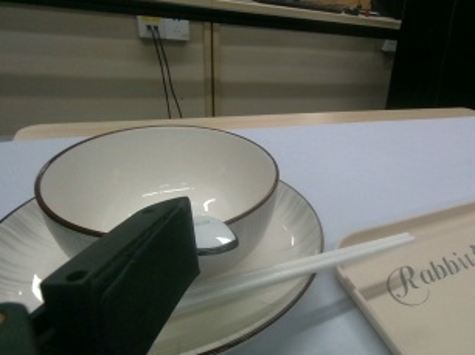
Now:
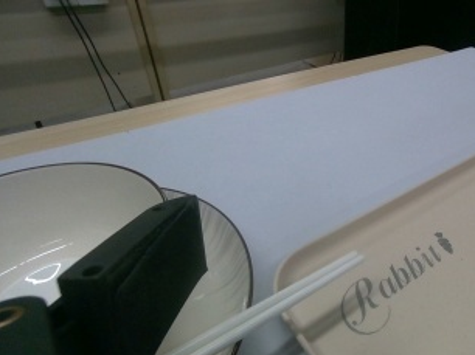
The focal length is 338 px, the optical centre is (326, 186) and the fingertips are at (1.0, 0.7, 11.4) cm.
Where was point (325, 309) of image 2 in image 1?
[373, 281]
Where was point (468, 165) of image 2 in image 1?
out of view
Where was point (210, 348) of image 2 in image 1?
[285, 273]
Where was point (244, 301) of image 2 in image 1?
[316, 250]
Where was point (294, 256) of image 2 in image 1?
[351, 236]
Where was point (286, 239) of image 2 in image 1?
[342, 227]
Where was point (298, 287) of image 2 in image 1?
[360, 248]
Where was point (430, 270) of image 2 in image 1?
[465, 271]
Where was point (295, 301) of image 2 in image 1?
[357, 258]
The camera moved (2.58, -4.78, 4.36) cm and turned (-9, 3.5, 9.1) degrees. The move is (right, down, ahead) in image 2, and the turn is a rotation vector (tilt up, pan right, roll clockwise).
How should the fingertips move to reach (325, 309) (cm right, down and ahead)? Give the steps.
Match in image 1: (373, 281)
Lens distortion: small
With the camera's turn undone = (373, 281) rotated by (9, -3.5, -9.1) degrees = (361, 219)
Shift in y = 219 - 309 = -90 px
Pixels from centre = 219 - 186 = 33 px
Depth = (focal length · move down - pixels from centre · move ahead) / shift = (338 · (-4.78) - 33 · 4.36) / (-90) = (-1615.64 - 143.88) / (-90) = -1759.52 / (-90) = 19.6 cm
Right of the camera = (x - centre x) · depth / focal length = (325 - 326) · 19.6 / 338 = -0.1 cm
Down from the camera = (y - centre y) · depth / focal length = (309 - 186) · 19.6 / 338 = 7.1 cm
From the fingertips = (right, down, depth) - fingertips = (-0.1, 7.1, 19.6) - (1.0, 0.7, 11.4) = (-1.1, 6.4, 8.2) cm
Between the fingers? no
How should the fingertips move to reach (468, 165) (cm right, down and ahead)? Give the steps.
Match in image 1: out of view, so can't triangulate
Depth by eye ≈ 30.9 cm
Right of the camera = (x - centre x) · depth / focal length = (468 - 326) · 30.9 / 338 = 13.0 cm
Down from the camera = (y - centre y) · depth / focal length = (165 - 186) · 30.9 / 338 = -1.9 cm
From the fingertips = (right, down, depth) - fingertips = (13.0, -1.9, 30.9) - (1.0, 0.7, 11.4) = (12.0, -2.6, 19.5) cm
Between the fingers? no
